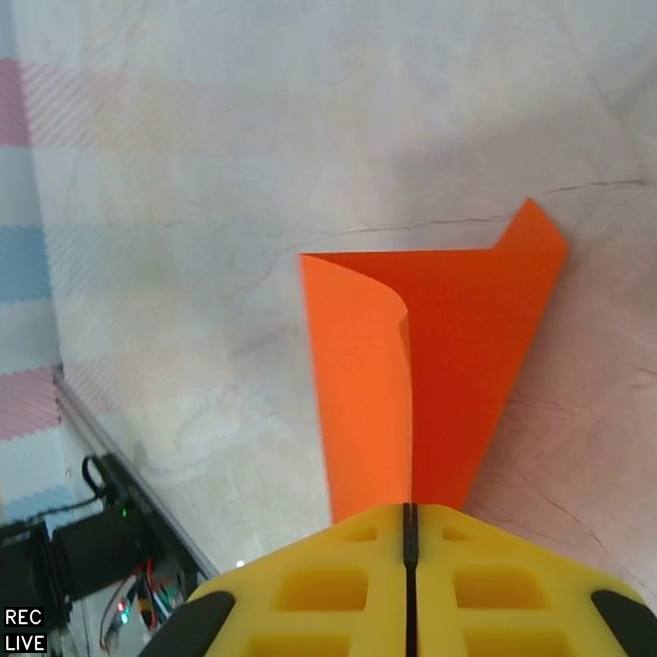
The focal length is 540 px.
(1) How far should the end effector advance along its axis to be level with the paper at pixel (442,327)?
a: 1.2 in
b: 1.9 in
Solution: b
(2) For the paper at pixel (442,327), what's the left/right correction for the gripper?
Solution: Right: 0.3 in
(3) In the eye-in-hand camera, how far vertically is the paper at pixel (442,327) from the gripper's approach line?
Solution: Up: 0.6 in
